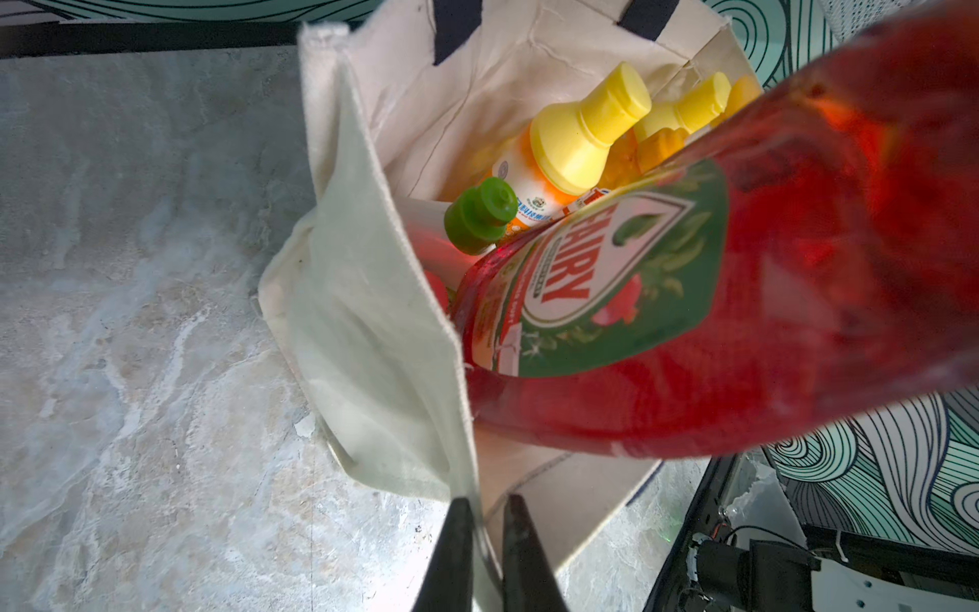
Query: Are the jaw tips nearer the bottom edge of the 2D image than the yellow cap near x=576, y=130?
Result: yes
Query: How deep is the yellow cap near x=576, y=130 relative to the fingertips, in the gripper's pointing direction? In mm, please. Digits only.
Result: 168
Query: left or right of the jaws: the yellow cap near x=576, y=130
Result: right
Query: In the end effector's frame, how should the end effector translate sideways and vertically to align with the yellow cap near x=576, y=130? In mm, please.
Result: right: 56 / up: 86
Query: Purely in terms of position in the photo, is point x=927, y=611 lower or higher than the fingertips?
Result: lower
